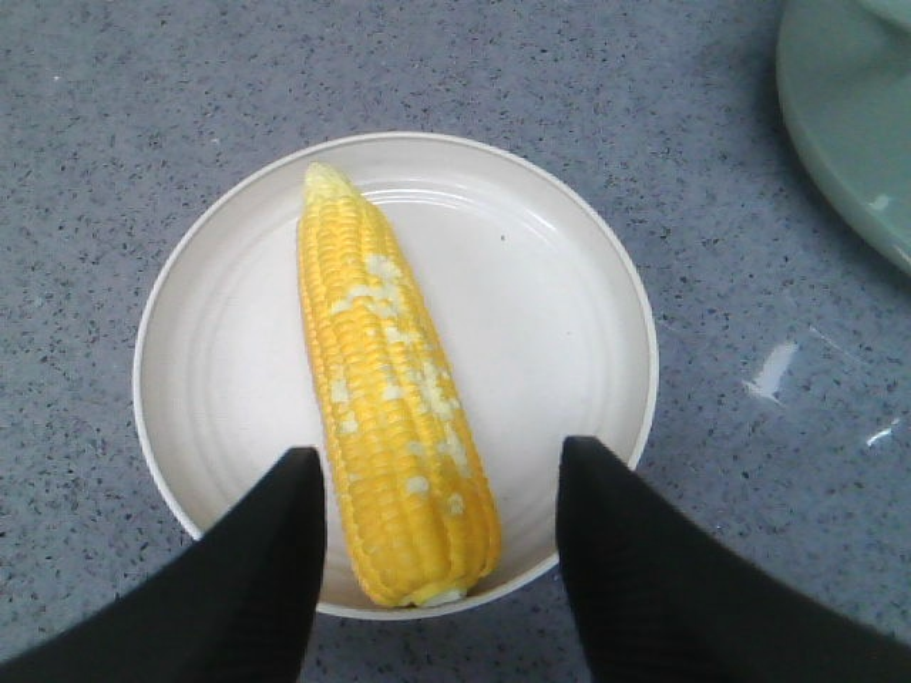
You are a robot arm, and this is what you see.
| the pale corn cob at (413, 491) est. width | 44 millimeters |
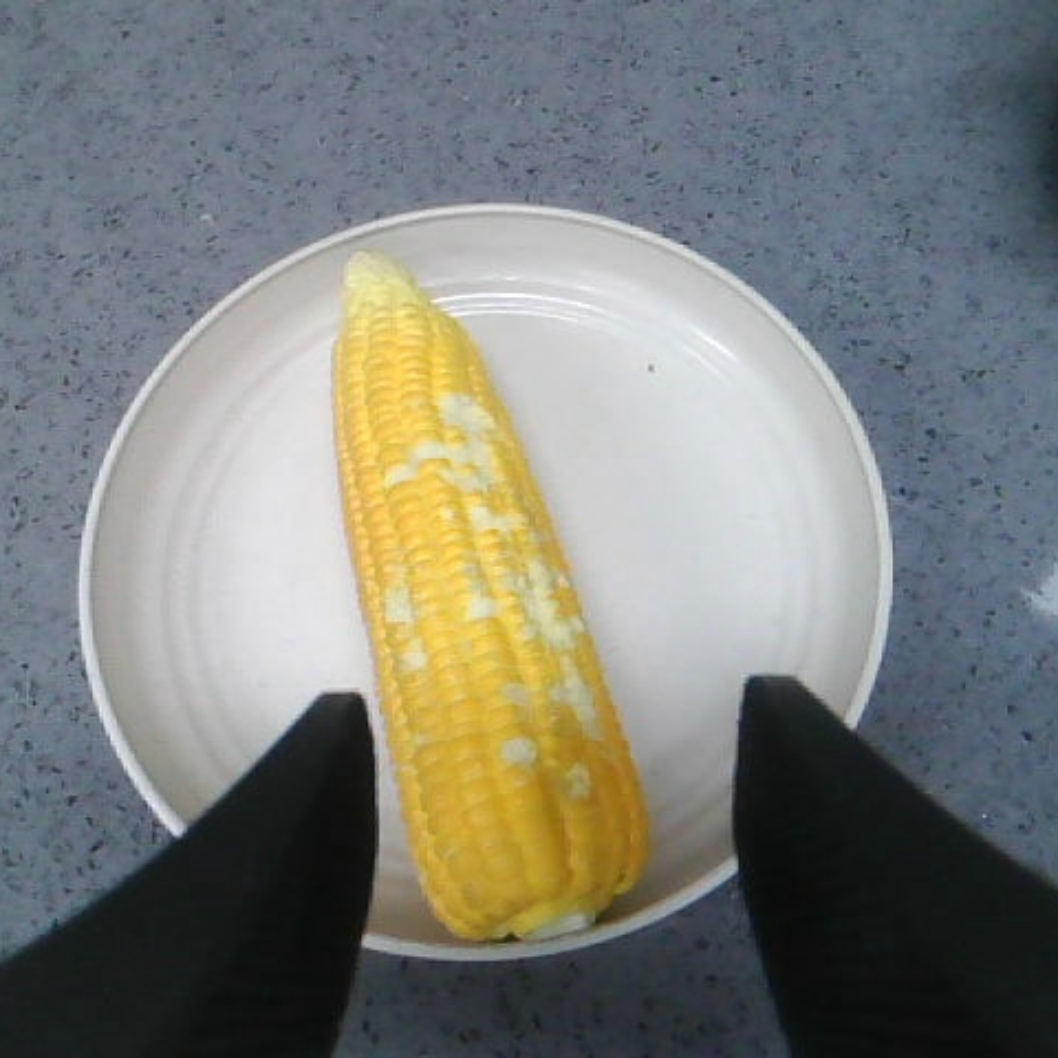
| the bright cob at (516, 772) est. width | 44 millimeters |
